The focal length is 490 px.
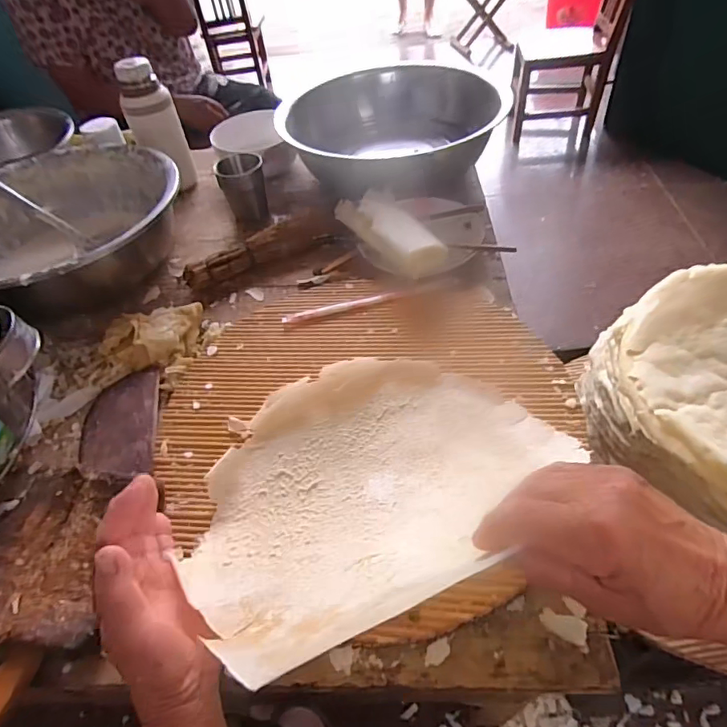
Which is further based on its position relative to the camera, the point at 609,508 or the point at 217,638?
the point at 217,638

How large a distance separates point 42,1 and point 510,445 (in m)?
1.489

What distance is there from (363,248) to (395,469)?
0.349 meters

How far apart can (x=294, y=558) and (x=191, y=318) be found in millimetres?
363

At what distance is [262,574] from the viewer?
0.378 m

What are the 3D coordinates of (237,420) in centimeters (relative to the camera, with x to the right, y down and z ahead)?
(-13.2, 5.9, 51.4)

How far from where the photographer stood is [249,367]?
579mm

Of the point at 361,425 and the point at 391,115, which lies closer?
the point at 361,425

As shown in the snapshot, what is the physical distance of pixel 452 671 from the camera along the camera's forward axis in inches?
14.13

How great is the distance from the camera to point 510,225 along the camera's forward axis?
152.3cm

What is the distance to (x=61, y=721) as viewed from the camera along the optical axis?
2.532 feet

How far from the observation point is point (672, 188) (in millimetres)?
1581

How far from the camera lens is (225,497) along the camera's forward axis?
45.2 cm

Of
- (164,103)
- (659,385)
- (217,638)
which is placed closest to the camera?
(217,638)

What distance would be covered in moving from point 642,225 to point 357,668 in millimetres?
1494

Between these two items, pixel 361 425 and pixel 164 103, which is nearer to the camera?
pixel 361 425

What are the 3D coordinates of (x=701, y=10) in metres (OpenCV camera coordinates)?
(1.079, -1.127, 1.569)

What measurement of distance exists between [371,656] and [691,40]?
6.890ft

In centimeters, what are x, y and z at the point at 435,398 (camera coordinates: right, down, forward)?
(7.5, 3.6, 51.2)

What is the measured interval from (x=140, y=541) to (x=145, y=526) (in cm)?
1.5

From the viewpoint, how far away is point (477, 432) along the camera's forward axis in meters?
0.473

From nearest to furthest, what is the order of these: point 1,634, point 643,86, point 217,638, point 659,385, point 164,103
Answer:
point 217,638, point 1,634, point 659,385, point 164,103, point 643,86

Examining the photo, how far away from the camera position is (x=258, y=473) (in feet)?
1.536
